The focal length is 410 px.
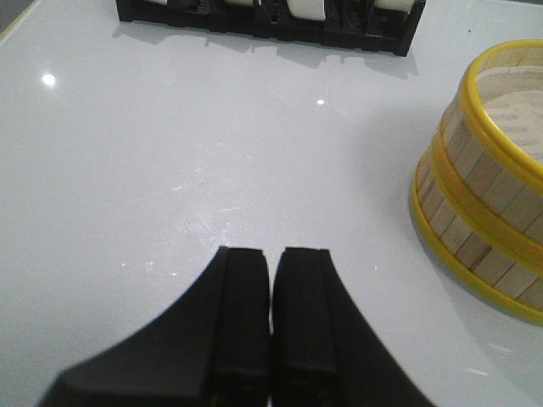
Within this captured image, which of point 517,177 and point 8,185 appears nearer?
point 517,177

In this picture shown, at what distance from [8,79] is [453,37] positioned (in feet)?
1.98

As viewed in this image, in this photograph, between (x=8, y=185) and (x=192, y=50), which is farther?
(x=192, y=50)

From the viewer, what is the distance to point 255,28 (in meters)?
0.57

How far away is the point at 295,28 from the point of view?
1.865 feet

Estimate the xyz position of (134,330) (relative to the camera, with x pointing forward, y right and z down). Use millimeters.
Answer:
(300, -99, 104)

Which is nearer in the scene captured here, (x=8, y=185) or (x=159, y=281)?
(x=159, y=281)

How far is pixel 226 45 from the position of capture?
56.4 centimetres

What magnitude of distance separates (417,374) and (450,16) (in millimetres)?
591

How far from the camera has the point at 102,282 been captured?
32.2 cm

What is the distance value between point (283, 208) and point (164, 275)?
0.403 feet

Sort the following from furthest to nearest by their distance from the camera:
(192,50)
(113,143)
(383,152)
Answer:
(192,50)
(383,152)
(113,143)

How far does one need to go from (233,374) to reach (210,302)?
0.02 m

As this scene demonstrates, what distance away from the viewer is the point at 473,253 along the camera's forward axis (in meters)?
0.33

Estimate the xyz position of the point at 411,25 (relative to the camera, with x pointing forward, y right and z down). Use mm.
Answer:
(554, 183, -210)

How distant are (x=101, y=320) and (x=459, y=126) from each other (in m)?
0.30

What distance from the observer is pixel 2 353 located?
0.925 ft

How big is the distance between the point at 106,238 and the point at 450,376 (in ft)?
0.94

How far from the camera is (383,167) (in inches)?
17.15

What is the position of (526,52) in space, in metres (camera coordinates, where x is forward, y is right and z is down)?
(0.351, 0.213, -0.110)

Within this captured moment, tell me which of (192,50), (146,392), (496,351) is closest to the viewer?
(146,392)

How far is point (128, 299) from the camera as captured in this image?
0.32 metres

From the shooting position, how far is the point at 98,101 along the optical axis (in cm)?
46.4
